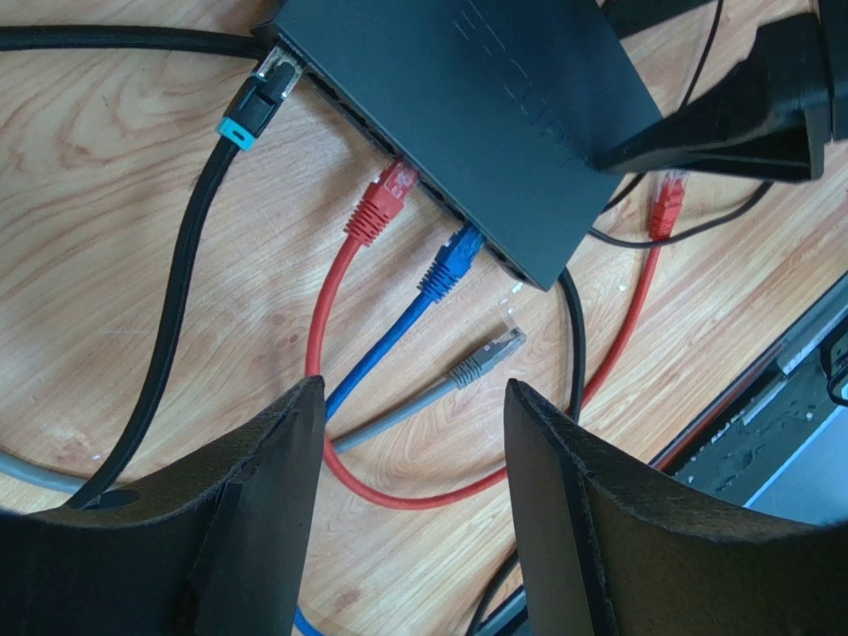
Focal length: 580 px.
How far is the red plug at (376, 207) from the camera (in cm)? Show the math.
Physical size: about 3.4 cm
Edges: (351, 236), (412, 168)
Size in the image = sqrt((412 - 351)^2 + (236 - 168)^2) = 91 px
Distance from the camera = focal length * physical size / size in the image = 580 * 3.4 / 91 = 21.7 cm
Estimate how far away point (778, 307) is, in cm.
43.6
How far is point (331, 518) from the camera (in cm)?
29.4
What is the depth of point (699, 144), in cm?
19.7
